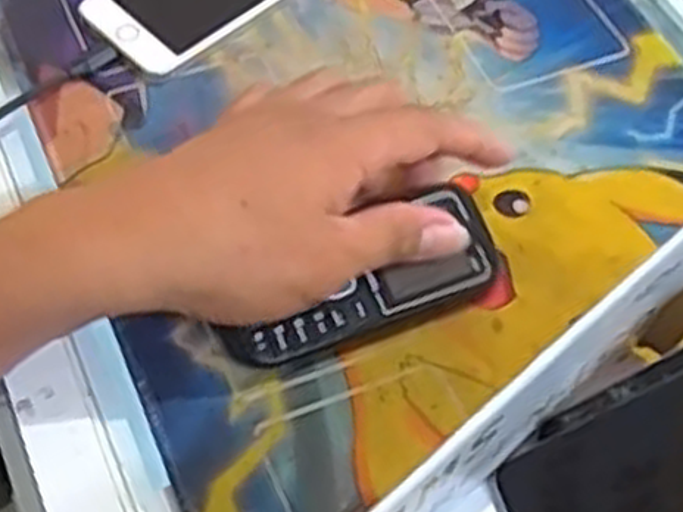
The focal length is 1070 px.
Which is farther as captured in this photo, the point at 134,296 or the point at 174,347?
the point at 174,347

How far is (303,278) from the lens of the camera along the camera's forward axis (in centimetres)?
37.0

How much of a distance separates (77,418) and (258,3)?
21.6 cm

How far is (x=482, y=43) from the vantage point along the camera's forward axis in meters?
0.51

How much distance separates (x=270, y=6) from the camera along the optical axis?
0.50 m

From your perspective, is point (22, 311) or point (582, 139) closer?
point (22, 311)

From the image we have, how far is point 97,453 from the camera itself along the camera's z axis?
37.9cm

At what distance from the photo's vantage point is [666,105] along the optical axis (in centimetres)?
50.9

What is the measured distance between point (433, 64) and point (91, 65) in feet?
0.52

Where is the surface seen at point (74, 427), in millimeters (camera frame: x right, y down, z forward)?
(-96, 62, 381)

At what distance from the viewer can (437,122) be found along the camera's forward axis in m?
0.41

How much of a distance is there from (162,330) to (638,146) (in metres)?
0.23

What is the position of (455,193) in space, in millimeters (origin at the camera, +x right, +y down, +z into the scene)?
(45, -26, 437)

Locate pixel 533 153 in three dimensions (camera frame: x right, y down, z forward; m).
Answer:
(0.083, -0.045, 0.479)

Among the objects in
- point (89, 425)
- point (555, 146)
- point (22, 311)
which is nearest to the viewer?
point (22, 311)

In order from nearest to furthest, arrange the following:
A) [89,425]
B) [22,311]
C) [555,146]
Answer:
[22,311]
[89,425]
[555,146]

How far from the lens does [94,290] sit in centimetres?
34.6

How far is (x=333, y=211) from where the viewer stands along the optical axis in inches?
14.77

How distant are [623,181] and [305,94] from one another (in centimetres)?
15.4

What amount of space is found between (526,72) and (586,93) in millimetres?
29

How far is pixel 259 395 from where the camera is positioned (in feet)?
1.31

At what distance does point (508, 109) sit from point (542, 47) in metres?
0.04
